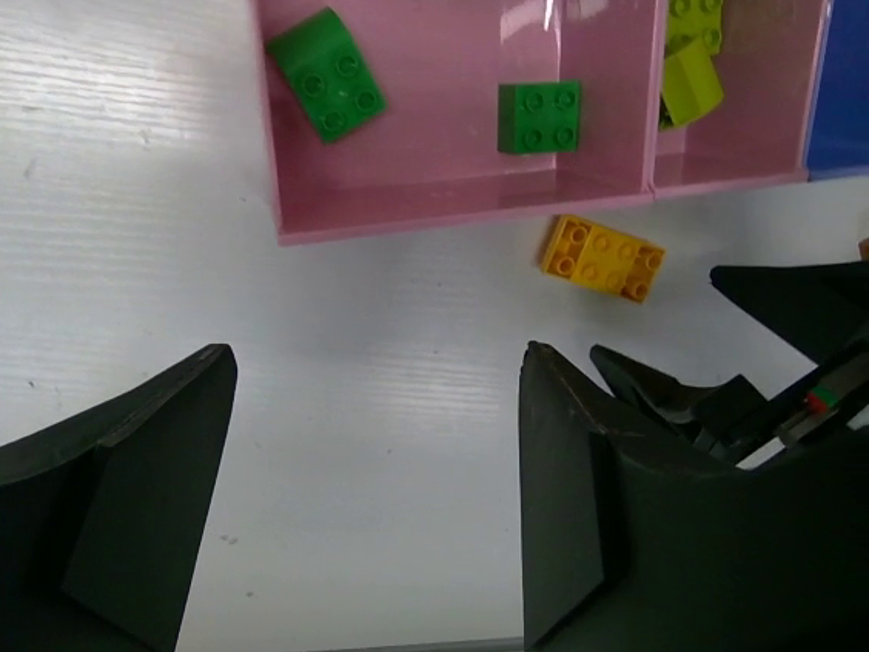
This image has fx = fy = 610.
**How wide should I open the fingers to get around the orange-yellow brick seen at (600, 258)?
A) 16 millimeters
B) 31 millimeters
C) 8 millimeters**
B)

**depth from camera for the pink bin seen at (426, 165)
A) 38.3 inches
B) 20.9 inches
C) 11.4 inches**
C)

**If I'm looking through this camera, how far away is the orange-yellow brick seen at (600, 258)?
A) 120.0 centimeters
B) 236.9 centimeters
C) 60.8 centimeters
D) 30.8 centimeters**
D)

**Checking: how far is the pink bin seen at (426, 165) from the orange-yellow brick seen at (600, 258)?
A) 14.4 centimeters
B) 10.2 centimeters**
B)

